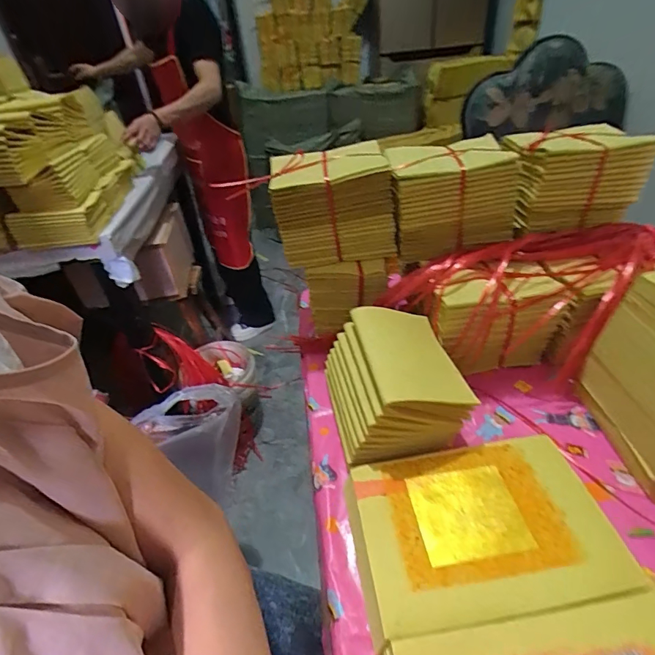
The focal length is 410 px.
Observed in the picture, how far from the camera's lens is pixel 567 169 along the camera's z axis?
52.7cm

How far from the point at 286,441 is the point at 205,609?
116.6cm

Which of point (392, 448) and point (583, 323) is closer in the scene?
point (392, 448)

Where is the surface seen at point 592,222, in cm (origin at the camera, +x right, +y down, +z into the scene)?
(36.9, -14.6, 57.1)

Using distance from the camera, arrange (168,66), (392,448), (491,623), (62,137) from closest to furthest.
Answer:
(491,623) < (392,448) < (62,137) < (168,66)

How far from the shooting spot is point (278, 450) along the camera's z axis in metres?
1.415

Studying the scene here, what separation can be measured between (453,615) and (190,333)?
4.387 ft

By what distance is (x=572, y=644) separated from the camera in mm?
304

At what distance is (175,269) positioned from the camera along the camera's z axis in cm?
141.6

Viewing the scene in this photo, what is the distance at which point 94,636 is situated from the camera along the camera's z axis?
7.95 inches

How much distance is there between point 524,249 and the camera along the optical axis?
0.559m

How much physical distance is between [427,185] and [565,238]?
0.207 meters

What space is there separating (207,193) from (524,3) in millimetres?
1734

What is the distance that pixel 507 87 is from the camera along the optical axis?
3.651ft

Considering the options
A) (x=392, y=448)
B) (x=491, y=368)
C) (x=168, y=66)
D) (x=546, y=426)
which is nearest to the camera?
(x=392, y=448)

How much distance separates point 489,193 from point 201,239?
158.1 centimetres

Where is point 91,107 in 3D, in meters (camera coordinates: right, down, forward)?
(-0.815, -0.762, 1.420)

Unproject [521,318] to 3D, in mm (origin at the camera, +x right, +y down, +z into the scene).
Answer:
(250, -12, 528)

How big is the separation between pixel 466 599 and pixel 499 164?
0.486 metres

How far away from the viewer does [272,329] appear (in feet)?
6.170

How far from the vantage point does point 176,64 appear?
4.579ft

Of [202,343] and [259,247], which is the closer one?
[202,343]

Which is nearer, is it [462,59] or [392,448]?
[392,448]
